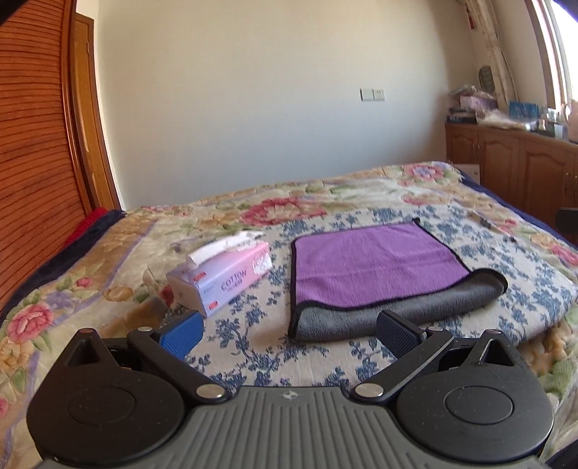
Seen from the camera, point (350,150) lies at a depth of 172.9 cm.
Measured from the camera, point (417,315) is 28.8 cm away.
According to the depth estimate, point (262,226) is 74.4 cm from the camera.
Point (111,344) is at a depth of 8.3 cm.
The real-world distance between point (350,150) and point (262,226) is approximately 126.1 cm.
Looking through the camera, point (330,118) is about 163.2 cm away.
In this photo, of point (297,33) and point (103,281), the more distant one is point (297,33).
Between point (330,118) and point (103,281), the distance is 162.7 cm.
